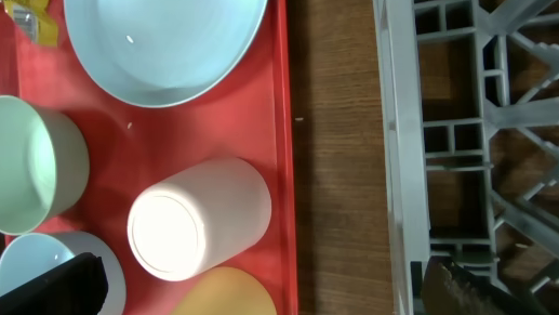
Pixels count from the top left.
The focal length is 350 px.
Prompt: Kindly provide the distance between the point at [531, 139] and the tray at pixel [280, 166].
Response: 15.2cm

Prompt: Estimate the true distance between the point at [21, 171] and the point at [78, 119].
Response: It's about 8.2cm.

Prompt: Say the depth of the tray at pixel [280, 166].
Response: Depth: 25.9cm.

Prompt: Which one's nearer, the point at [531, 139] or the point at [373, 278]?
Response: The point at [531, 139], I think.

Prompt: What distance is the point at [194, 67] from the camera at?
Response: Its depth is about 27.0cm.

